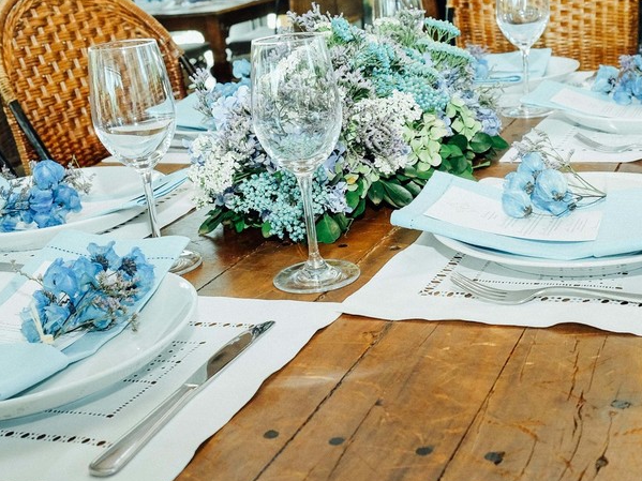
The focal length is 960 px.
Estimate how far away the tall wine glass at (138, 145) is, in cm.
94.4
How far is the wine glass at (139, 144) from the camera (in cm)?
94.4
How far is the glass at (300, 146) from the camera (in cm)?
81.3
